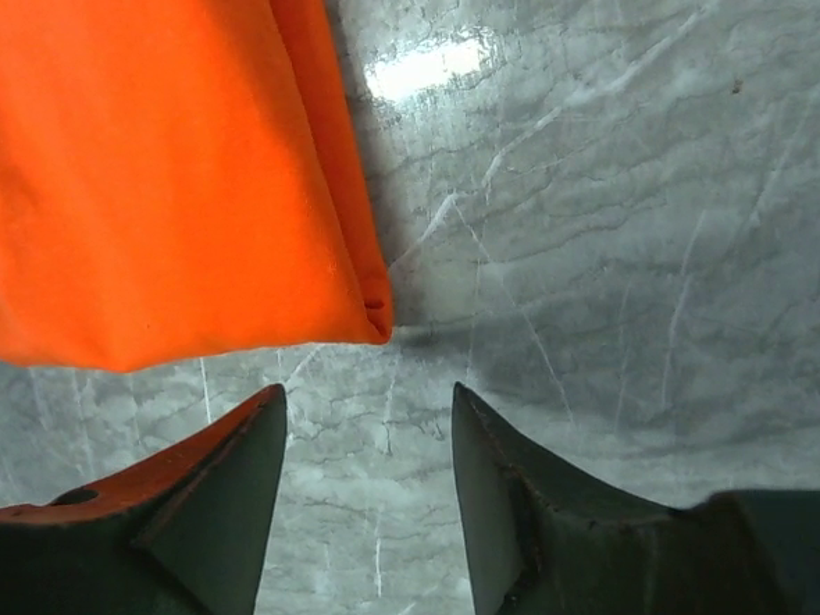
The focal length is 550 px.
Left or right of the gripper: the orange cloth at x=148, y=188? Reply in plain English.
The side of the gripper that the orange cloth is on is the left.
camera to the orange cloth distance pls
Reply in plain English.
The range from the camera to the orange cloth is 14.7 cm.
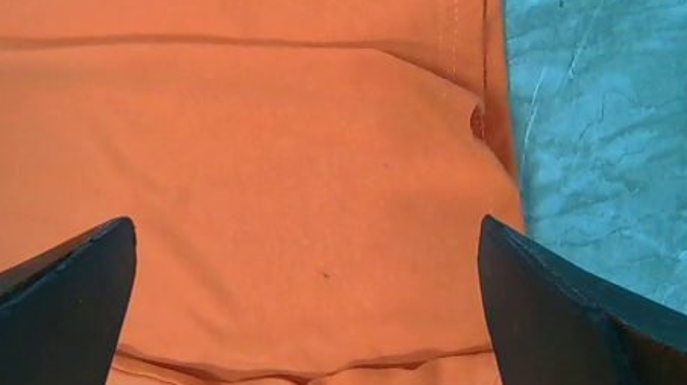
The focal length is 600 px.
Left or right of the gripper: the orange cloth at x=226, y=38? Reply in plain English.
The side of the gripper that the orange cloth is on is the left.
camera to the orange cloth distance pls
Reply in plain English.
The range from the camera to the orange cloth is 27.1 cm.
